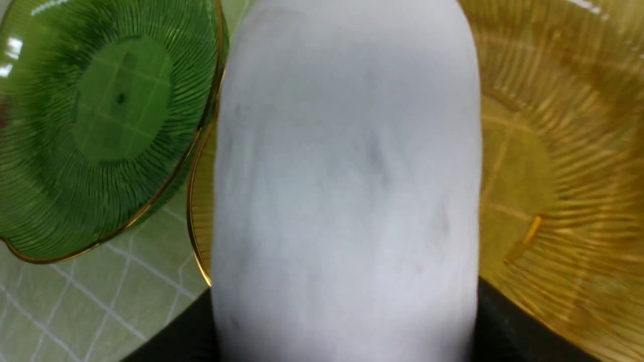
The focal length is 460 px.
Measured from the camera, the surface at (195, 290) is 0.29 m away.
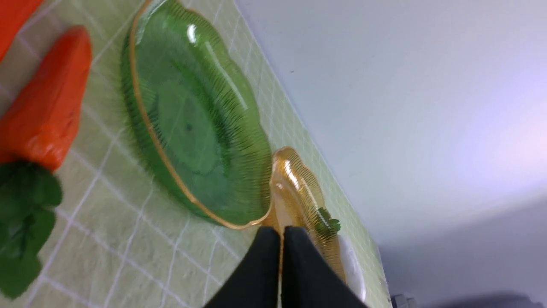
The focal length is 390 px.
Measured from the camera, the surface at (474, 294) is 1.33 m away.
